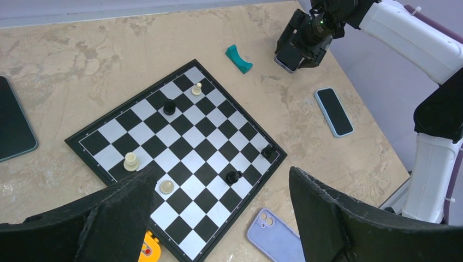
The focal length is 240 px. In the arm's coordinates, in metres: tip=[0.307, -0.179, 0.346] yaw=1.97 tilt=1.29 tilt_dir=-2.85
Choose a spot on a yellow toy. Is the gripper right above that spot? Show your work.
Yellow toy: pixel (153, 246)
Where the gripper would land: (168, 216)
Gap right in the picture ≈ -0.019 m
Gap up in the picture ≈ -0.050 m
Picture right, in the arm's axes = (cos(yaw), sin(yaw)) = (cos(1.97), sin(1.97)) = (-0.389, 0.921)
Picture up, in the arm's axes = (-sin(yaw), cos(yaw)) = (-0.921, -0.389)
Move = gap right · picture right + gap up · picture up = -0.019 · (-0.389, 0.921) + (-0.050) · (-0.921, -0.389) = (0.053, 0.002) m
Target = tip + move = (0.307, -0.179) + (0.053, 0.002) = (0.360, -0.177) m
Distance to move = √(0.053² + 0.002²) = 0.053 m
Lined up (within 0.02 m)? 0.053 ≥ 0.02, so no
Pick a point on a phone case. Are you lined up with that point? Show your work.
Phone case: pixel (271, 234)
Where the gripper would land: (168, 216)
Gap right in the picture ≈ 0.216 m
Gap up in the picture ≈ -0.028 m
Picture right, in the arm's axes = (cos(yaw), sin(yaw)) = (cos(1.97), sin(1.97)) = (-0.389, 0.921)
Picture up, in the arm's axes = (-sin(yaw), cos(yaw)) = (-0.921, -0.389)
Move = gap right · picture right + gap up · picture up = 0.216 · (-0.389, 0.921) + (-0.028) · (-0.921, -0.389) = (-0.058, 0.210) m
Target = tip + move = (0.307, -0.179) + (-0.058, 0.210) = (0.249, 0.031) m
Distance to move = √((-0.058)² + 0.210²) = 0.218 m
Lined up (within 0.02 m)? 0.218 ≥ 0.02, so no
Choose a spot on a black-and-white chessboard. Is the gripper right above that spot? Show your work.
Black-and-white chessboard: pixel (205, 142)
Where the gripper would land: (168, 216)
Gap right in the picture ≈ 0.058 m
Gap up in the picture ≈ 0.147 m
Picture right, in the arm's axes = (cos(yaw), sin(yaw)) = (cos(1.97), sin(1.97)) = (-0.389, 0.921)
Picture up, in the arm's axes = (-sin(yaw), cos(yaw)) = (-0.921, -0.389)
Move = gap right · picture right + gap up · picture up = 0.058 · (-0.389, 0.921) + 0.147 · (-0.921, -0.389) = (-0.158, -0.004) m
Target = tip + move = (0.307, -0.179) + (-0.158, -0.004) = (0.149, -0.183) m
Distance to move = √((-0.158)² + (-0.004)²) = 0.158 m
Lined up (within 0.02 m)? 0.158 ≥ 0.02, so no
